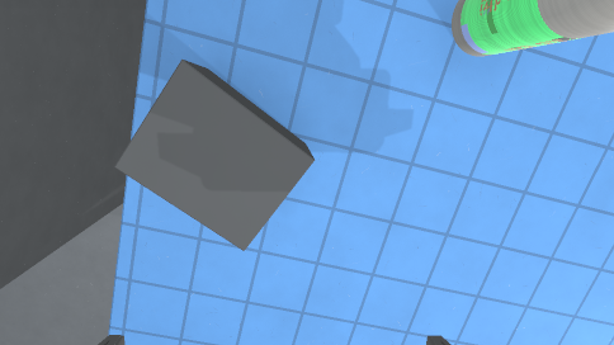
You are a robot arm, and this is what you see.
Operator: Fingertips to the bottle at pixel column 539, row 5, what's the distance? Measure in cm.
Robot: 21.7 centimetres
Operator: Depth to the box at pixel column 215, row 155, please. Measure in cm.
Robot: 21.9 centimetres
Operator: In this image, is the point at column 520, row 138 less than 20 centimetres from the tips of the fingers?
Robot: nope
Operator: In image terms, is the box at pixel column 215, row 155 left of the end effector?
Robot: yep
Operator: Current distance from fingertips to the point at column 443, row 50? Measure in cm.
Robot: 27.1 centimetres
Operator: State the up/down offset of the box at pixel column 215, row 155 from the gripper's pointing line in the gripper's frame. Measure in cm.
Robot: up: 3.7 centimetres
